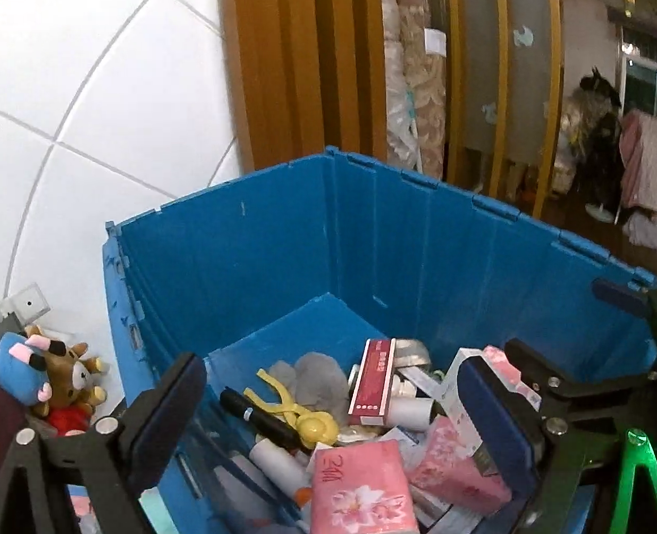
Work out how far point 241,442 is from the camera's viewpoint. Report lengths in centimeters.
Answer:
40.7
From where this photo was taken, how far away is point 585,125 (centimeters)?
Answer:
234.7
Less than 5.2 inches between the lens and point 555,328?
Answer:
no
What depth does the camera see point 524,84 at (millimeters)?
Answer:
949
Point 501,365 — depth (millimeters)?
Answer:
356
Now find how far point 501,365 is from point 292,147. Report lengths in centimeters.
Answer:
68.5
